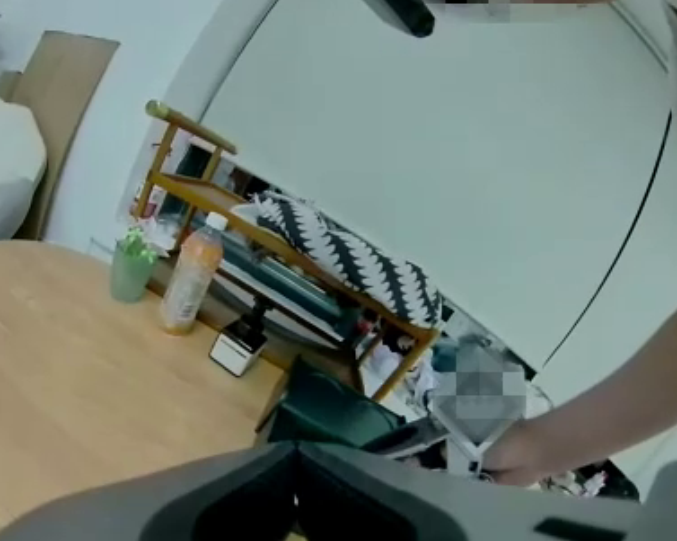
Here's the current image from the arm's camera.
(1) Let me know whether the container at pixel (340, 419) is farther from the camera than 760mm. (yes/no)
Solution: No
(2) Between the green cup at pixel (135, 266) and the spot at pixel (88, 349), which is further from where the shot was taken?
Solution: green cup at pixel (135, 266)
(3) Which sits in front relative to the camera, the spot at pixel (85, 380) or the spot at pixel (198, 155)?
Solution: spot at pixel (85, 380)
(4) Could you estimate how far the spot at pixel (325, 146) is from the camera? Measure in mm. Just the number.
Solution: 960
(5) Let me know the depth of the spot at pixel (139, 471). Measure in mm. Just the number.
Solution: 185
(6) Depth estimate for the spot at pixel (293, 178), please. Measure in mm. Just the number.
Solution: 979
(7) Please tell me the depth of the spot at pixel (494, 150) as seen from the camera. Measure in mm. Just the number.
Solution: 950
